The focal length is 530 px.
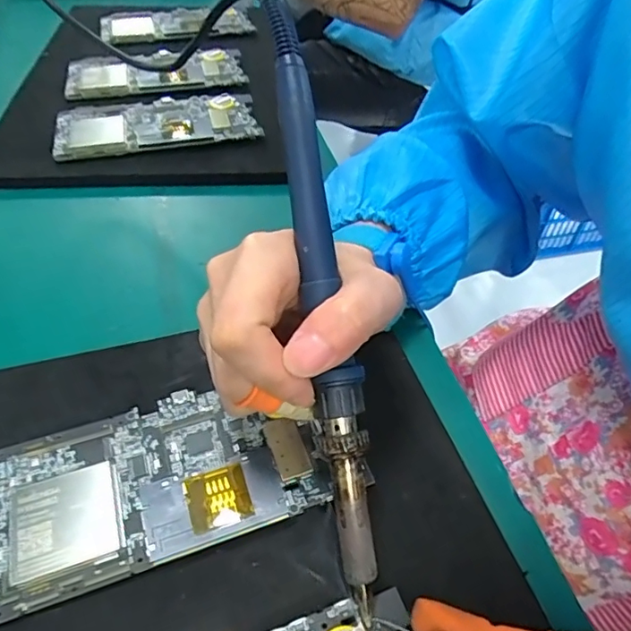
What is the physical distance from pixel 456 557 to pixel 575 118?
9.18 inches

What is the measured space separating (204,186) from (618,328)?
0.292 m

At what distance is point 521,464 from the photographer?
1.188 ft

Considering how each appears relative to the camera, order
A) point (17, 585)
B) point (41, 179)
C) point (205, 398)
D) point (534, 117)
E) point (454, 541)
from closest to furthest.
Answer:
point (17, 585), point (454, 541), point (205, 398), point (534, 117), point (41, 179)

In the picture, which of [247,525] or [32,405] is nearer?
[247,525]

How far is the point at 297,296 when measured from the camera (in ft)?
0.657

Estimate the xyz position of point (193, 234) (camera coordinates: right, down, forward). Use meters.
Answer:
(-0.090, -0.060, 0.391)

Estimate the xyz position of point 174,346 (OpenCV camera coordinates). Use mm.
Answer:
(-75, 17, 283)

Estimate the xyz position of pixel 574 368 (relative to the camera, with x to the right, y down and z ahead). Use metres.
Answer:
(0.176, 0.036, 0.354)

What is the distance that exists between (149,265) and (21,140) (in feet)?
0.452

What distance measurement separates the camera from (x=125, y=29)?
0.539m

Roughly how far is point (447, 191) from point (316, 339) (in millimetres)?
167

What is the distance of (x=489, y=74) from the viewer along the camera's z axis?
0.303 metres

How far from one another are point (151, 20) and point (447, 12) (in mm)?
563

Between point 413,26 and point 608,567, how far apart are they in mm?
842

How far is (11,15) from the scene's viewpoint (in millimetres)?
623

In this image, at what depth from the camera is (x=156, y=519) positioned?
214 mm

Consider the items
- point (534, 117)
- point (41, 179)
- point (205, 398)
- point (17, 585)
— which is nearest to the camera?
point (17, 585)

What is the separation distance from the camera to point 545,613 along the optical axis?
0.658 ft

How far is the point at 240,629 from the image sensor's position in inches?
7.73

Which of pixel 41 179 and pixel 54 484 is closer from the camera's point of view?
pixel 54 484

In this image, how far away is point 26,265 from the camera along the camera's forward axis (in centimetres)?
36.8

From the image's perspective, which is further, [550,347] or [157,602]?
[550,347]
